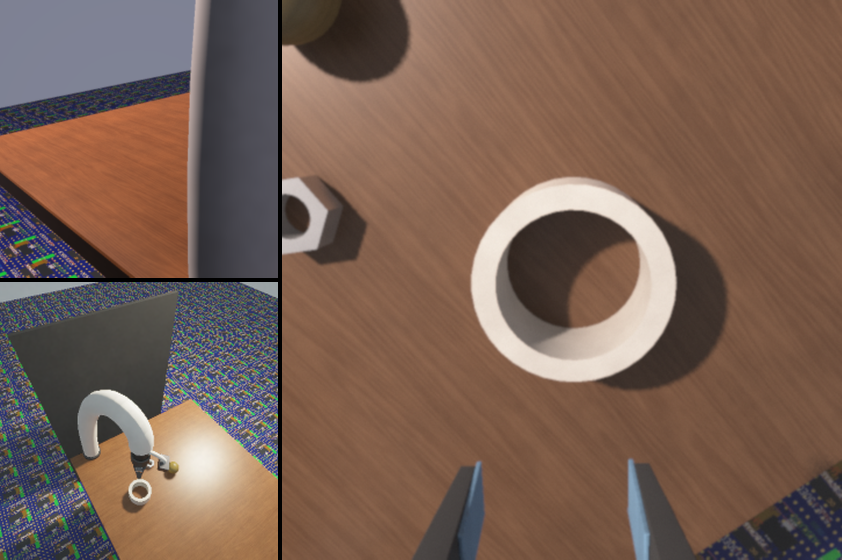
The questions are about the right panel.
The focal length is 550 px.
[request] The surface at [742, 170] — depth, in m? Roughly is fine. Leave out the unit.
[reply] 0.30
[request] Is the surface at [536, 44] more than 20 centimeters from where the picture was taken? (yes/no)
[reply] Yes
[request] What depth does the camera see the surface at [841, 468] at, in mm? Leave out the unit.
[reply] 1256
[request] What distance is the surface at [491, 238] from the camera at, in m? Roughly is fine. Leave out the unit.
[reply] 0.26
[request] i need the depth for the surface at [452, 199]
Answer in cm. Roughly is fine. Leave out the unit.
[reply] 31
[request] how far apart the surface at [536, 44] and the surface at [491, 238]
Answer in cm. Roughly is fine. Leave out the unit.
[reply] 11
